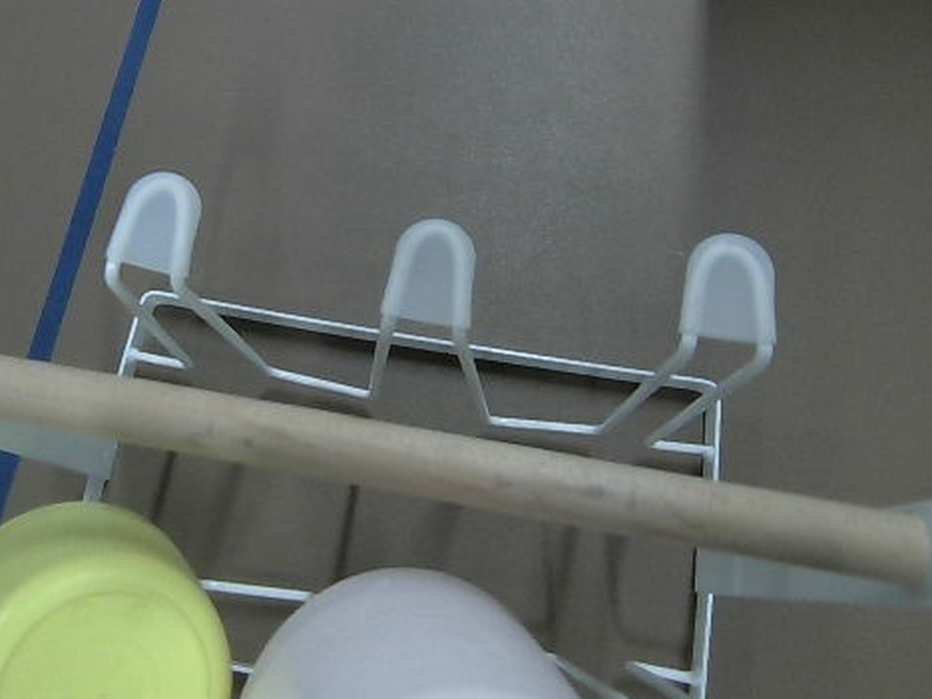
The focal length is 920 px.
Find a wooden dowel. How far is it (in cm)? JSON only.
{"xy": [504, 476], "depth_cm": 18.1}
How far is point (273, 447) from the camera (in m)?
0.19
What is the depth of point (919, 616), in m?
0.33
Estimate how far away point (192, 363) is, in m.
0.37
